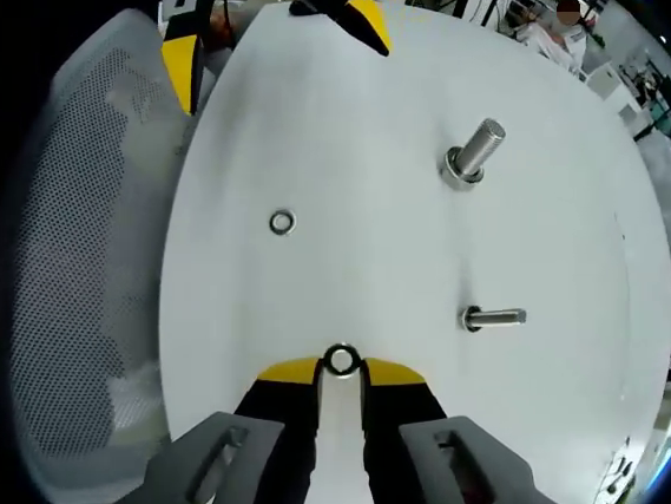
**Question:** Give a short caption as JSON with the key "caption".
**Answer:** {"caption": "Gripper holding a metal ring near two bolts"}

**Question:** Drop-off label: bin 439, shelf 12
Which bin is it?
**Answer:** It is bin 439.

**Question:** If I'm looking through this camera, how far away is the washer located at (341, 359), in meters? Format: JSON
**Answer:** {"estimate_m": 0.131}

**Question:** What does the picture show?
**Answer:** A gripper with yellow-tipped black fingers holds a small metal ring over a white table, where another ring and two metal bolts with rings at their bases also sit, while a second pair of yellow-tipped fingers shows at the top.

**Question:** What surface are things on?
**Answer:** They are on a smooth white tabletop with a curved edge.

